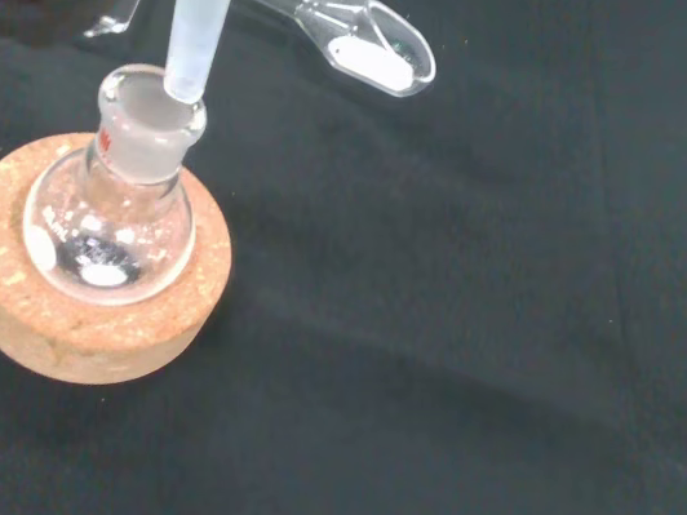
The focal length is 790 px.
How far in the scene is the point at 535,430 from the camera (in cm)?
31.9

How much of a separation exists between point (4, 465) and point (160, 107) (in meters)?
0.114

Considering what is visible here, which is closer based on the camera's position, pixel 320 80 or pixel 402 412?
pixel 402 412

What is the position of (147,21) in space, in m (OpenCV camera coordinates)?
(-0.082, -0.100, 0.339)

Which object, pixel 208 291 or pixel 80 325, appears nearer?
pixel 80 325

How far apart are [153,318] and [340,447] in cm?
8.4

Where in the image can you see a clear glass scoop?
[363, 52]

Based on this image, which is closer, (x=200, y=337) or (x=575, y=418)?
(x=200, y=337)

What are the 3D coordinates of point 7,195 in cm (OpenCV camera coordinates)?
(-9.9, -1.8, 23.8)

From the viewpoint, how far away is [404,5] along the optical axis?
1.392ft

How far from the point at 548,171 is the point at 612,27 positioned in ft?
0.528

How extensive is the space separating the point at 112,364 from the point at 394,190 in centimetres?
15.8

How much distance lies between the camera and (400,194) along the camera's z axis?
353mm

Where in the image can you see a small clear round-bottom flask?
(114, 217)

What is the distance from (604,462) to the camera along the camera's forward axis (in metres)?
0.326

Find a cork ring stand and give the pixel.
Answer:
[92, 333]

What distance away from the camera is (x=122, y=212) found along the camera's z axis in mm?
223

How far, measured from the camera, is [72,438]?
0.794ft

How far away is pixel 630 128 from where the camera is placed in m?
0.461

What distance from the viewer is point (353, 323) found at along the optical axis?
12.07 inches
